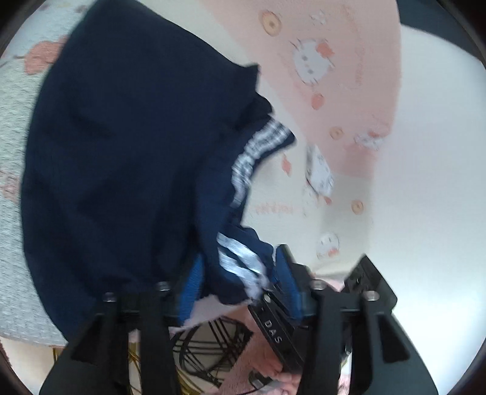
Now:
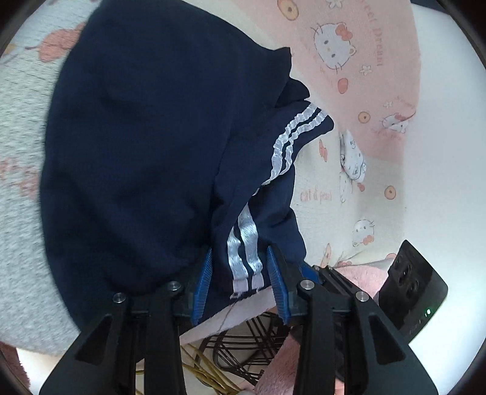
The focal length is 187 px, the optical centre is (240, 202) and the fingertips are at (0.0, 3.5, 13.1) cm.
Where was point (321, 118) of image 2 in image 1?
[283, 135]
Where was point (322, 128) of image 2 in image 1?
[283, 145]
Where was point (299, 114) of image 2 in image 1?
[259, 132]
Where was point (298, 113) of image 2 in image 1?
[257, 131]
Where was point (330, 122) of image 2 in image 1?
[293, 139]
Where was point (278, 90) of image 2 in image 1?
[241, 107]
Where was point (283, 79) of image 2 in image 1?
[248, 96]
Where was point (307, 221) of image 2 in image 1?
[264, 234]
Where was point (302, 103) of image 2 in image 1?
[264, 121]
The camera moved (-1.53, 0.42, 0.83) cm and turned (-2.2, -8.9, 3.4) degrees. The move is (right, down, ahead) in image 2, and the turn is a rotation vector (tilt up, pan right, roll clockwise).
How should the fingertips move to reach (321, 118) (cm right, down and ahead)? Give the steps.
Same point in image 1: (283, 135)
Lens distortion: too large to triangulate
Estimated depth ≈ 15.3 cm
Right of the camera ≈ 7.6 cm
Down from the camera ≈ -8.0 cm
From the fingertips = (right, down, depth) − fingertips = (7.6, -8.0, 15.3) − (0.0, 3.5, 13.1) = (7.6, -11.5, 2.2) cm
Is that point where the fingertips would close? no
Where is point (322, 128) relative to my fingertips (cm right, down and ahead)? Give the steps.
Same point in image 1: (283, 145)
Lens distortion: too large to triangulate
Estimated depth ≈ 15.5 cm
Right of the camera ≈ 7.7 cm
Down from the camera ≈ -7.0 cm
From the fingertips = (right, down, depth) − fingertips = (7.7, -7.0, 15.5) − (0.0, 3.5, 13.1) = (7.7, -10.5, 2.4) cm
Is that point where the fingertips would close? no
